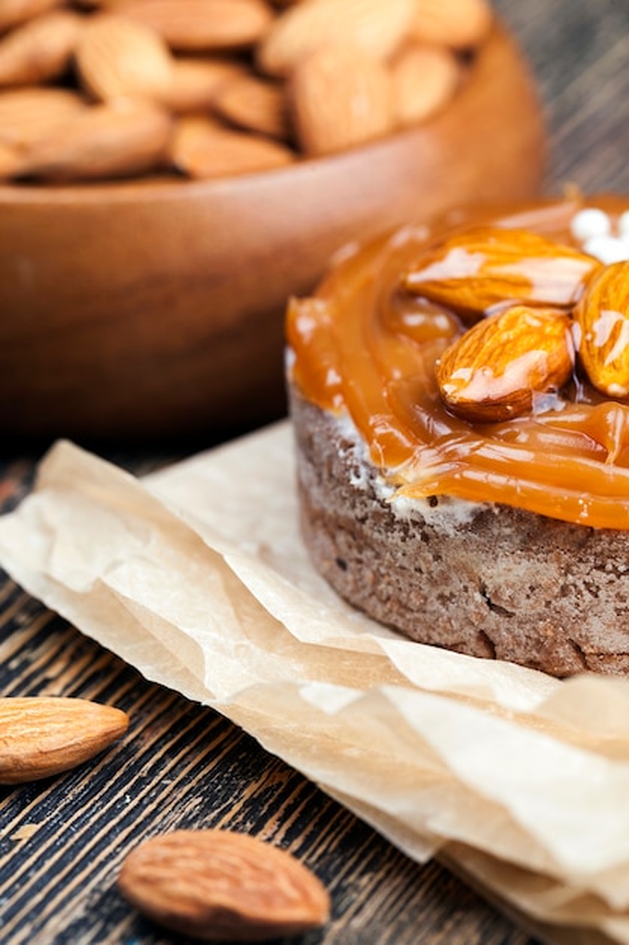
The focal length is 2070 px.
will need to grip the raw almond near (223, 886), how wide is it 0.011 meters
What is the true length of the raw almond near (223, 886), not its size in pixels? 0.022 meters
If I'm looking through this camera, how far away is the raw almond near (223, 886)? 0.215 meters
